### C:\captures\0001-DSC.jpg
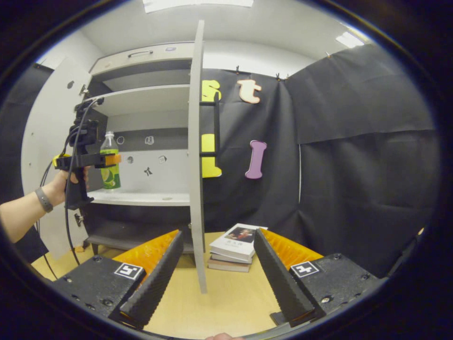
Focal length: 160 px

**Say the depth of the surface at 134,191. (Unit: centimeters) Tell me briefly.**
The surface at 134,191 sits about 56 cm away.

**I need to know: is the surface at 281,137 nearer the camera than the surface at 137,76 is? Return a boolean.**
false

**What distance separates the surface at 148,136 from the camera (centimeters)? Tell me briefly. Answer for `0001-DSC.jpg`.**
About 62 cm from the camera.

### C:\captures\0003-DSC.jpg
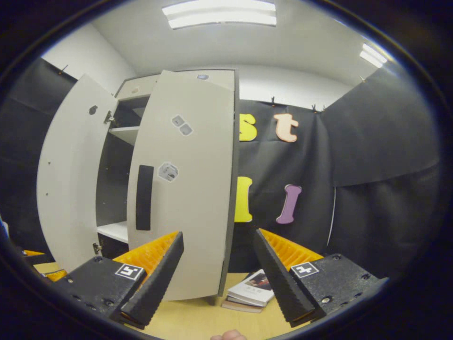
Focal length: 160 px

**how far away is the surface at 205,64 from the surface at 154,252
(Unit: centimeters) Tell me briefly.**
It's about 215 cm.

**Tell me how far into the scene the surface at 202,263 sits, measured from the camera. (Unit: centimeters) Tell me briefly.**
37 cm from the camera.

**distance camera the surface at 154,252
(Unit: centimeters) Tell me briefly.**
The camera is 9 cm from the surface at 154,252.

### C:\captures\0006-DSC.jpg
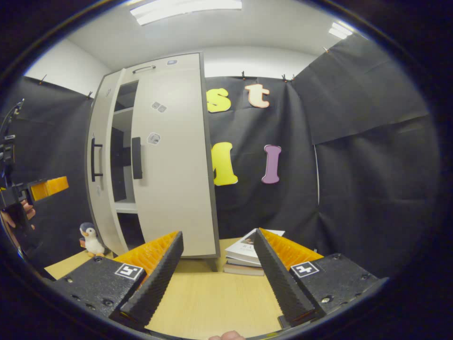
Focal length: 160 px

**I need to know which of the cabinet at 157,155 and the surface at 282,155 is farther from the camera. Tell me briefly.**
The surface at 282,155 lies farther out.

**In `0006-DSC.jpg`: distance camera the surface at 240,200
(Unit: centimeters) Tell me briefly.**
It's roughly 98 cm from the lens.

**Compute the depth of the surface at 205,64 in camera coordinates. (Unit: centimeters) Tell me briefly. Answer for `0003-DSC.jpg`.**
Close to 149 cm.

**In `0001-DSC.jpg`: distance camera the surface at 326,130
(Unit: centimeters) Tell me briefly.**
Maybe 78 cm.

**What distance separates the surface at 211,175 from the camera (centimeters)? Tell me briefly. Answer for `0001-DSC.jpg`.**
Depth: 92 cm.

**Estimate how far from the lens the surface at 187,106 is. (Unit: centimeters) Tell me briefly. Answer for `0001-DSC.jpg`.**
The surface at 187,106 sits about 61 cm away.

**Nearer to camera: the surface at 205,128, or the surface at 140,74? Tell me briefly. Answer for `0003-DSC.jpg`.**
The surface at 205,128 is closer.

